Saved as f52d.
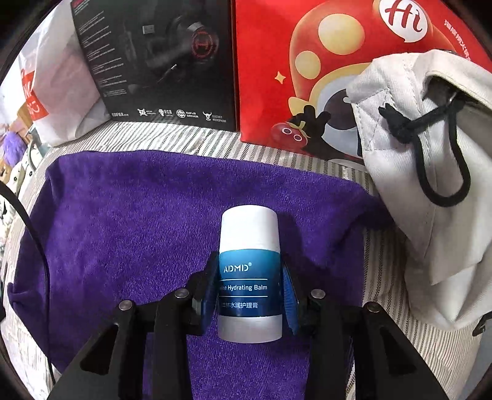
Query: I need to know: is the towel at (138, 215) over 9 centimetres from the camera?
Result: yes
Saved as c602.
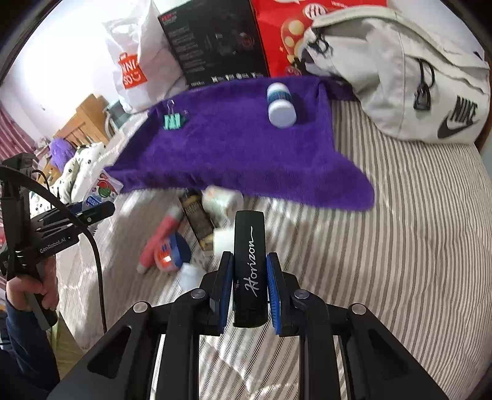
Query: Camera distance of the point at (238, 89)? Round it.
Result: 29 centimetres
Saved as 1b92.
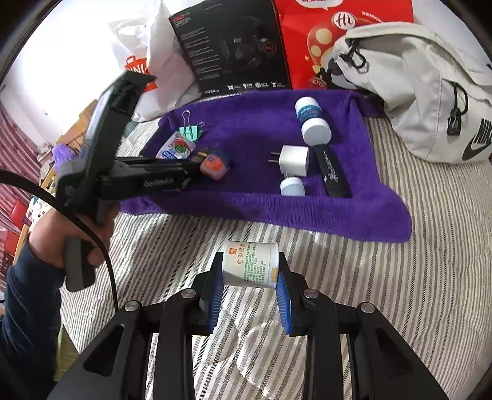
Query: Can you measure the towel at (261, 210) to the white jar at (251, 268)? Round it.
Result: 8 centimetres
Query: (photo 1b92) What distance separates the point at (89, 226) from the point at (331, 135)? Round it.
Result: 28 centimetres
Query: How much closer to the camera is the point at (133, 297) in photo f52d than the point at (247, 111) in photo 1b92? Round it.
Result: 18 centimetres
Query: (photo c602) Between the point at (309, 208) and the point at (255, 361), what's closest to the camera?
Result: the point at (255, 361)
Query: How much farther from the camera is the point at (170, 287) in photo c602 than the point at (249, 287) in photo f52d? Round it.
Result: 9 centimetres
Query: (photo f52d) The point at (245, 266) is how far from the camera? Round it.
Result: 9 centimetres
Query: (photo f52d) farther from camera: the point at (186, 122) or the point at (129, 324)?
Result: the point at (186, 122)
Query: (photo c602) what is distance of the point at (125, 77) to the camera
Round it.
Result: 31 centimetres
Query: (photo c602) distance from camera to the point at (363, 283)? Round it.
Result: 13 centimetres
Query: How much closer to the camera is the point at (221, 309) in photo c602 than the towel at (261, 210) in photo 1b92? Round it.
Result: 9 centimetres
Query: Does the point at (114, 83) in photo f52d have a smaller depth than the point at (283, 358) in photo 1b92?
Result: no
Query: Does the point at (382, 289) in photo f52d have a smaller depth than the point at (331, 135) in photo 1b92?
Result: yes
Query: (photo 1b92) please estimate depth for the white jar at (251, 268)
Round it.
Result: 10 centimetres
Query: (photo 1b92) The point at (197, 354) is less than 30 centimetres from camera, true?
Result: yes
